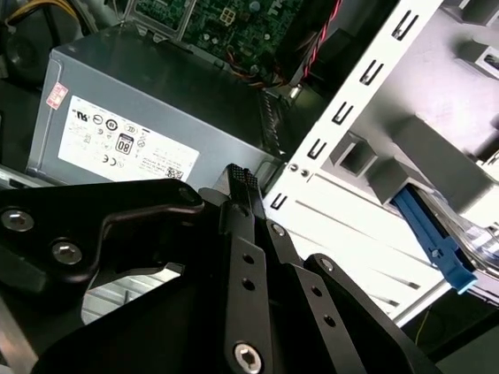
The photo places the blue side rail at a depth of 28.3 cm.
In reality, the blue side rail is 2.0 cm wide.
